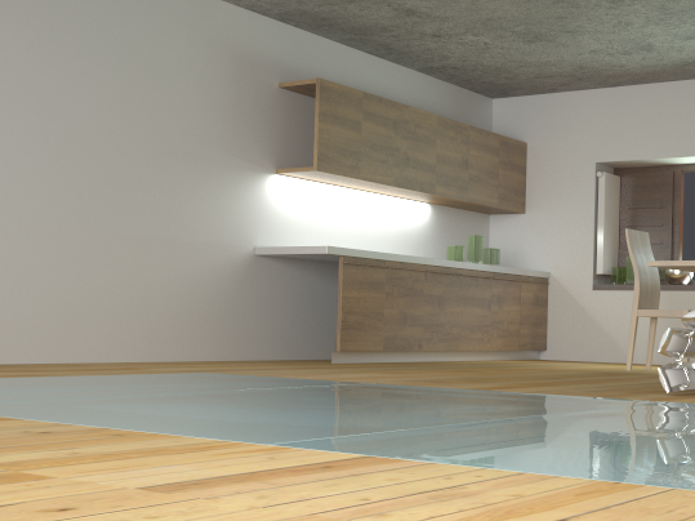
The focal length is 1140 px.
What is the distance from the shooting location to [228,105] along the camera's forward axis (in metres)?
7.94

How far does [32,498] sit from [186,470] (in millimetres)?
407

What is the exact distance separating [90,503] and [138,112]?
579 centimetres

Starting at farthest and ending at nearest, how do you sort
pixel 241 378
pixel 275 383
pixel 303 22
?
pixel 303 22, pixel 241 378, pixel 275 383

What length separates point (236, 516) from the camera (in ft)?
5.33

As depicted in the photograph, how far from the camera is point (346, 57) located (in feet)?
29.6

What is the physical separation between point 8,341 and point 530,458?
468 cm

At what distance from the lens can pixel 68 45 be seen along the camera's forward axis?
6872mm

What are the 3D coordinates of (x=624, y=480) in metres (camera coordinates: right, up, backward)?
(0.52, -0.41, -2.09)

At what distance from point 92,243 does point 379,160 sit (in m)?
2.55

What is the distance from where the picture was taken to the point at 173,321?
7504mm

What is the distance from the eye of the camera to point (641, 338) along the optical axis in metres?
9.77

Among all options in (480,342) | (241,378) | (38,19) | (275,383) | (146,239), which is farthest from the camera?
(480,342)

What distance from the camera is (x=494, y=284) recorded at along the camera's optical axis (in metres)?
9.57

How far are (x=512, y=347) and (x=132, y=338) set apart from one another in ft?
12.5

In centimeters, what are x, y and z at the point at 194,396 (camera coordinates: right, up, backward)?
(-55, -49, -415)

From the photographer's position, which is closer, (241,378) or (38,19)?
(241,378)

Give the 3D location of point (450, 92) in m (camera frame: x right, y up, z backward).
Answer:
(0.93, 1.50, -10.23)

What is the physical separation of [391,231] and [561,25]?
2.29 meters

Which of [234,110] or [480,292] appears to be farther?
[480,292]

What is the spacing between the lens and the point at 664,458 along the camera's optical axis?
2.47 meters

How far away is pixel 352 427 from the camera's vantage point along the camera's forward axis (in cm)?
306

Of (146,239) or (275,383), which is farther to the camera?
(146,239)
